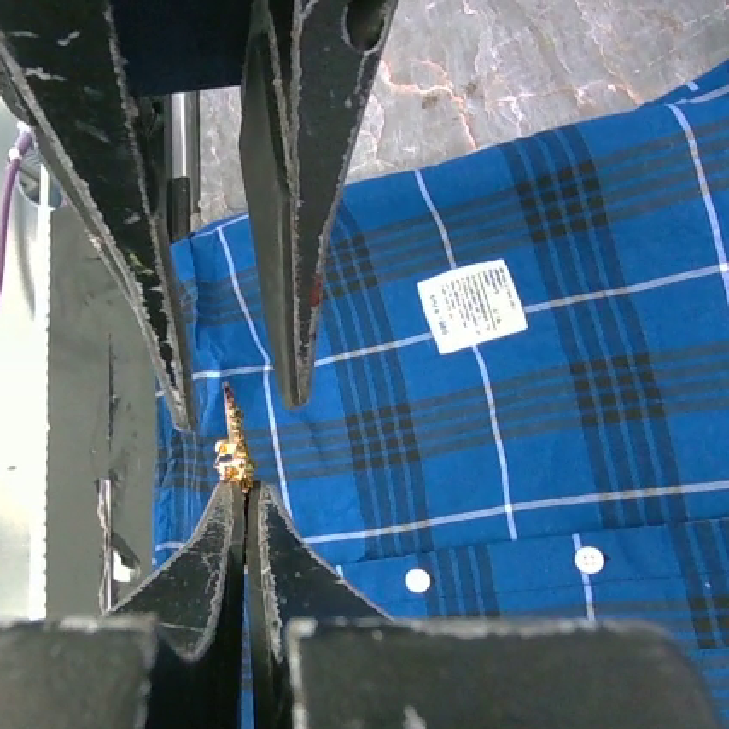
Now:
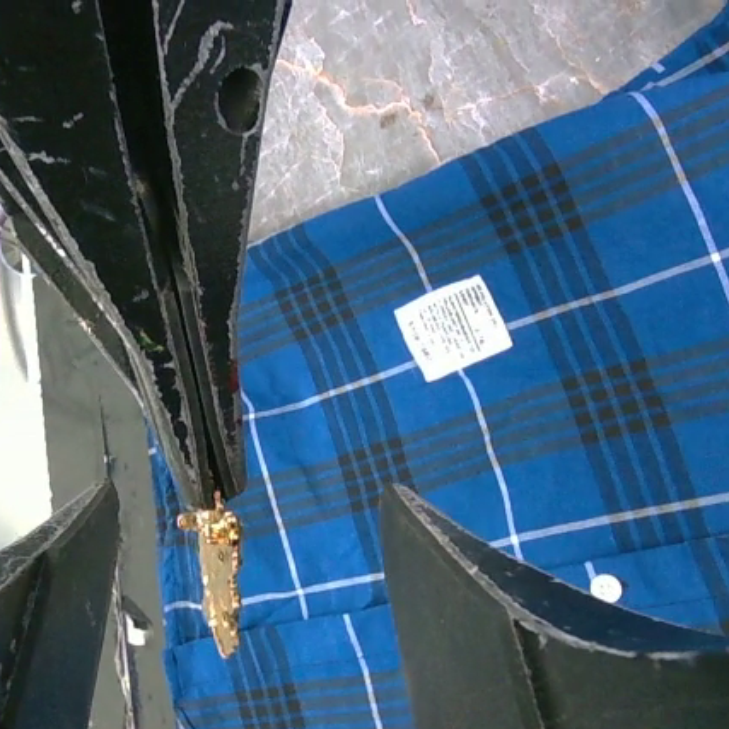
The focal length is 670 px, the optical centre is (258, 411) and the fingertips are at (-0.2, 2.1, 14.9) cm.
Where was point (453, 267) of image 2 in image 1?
[478, 248]
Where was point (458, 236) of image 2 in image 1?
[487, 219]
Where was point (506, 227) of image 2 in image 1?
[535, 216]
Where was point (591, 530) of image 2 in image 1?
[580, 505]
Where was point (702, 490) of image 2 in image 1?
[686, 479]
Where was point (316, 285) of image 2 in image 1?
[344, 250]
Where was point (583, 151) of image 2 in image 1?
[617, 152]
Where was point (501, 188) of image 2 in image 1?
[536, 177]
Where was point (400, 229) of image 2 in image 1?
[434, 205]
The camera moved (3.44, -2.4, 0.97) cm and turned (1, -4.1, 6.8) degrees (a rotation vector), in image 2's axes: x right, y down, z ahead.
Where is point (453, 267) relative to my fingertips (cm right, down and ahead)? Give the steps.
Same point in image 1: (478, 248)
Lens distortion: small
Corrected for the turn = (478, 248) rotated by (-1, 4.1, -6.8) degrees = (510, 228)
Parallax in x = 510 - 453 = 57 px
Pixels from centre = 510 - 258 = 252 px
Depth = (focal length * move right - pixels from centre * move ahead) / parallax = (670 * 3.44 - 252 * 0.97) / 57 = (2304.8 - 244.44) / 57 = 2060.36 / 57 = 36.1 cm
Right of the camera = (x - centre x) * depth / focal length = (453 - 258) * 36.1 / 670 = 10.5 cm
Down from the camera = (y - centre y) * depth / focal length = (267 - 411) * 36.1 / 670 = -7.8 cm
From the fingertips = (right, down, depth) - fingertips = (10.5, -7.8, 36.1) - (-0.2, 2.1, 14.9) = (10.7, -9.9, 21.2) cm
Would closing now pinch that exact spot? no
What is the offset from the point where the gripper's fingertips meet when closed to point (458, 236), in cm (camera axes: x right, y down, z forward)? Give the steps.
Same point in image 1: (487, 219)
Lens distortion: small
Corrected for the turn = (487, 219) rotated by (-1, 4.1, -6.8) degrees = (516, 198)
Parallax in x = 516 - 458 = 58 px
Pixels from centre = 516 - 258 = 258 px
Depth = (focal length * move right - pixels from centre * move ahead) / parallax = (670 * 3.44 - 258 * 0.97) / 58 = (2304.8 - 250.26) / 58 = 2054.54 / 58 = 35.4 cm
Right of the camera = (x - centre x) * depth / focal length = (458 - 258) * 35.4 / 670 = 10.6 cm
Down from the camera = (y - centre y) * depth / focal length = (236 - 411) * 35.4 / 670 = -9.2 cm
From the fingertips = (right, down, depth) - fingertips = (10.6, -9.2, 35.4) - (-0.2, 2.1, 14.9) = (10.8, -11.3, 20.5) cm
Would closing now pinch that exact spot? no
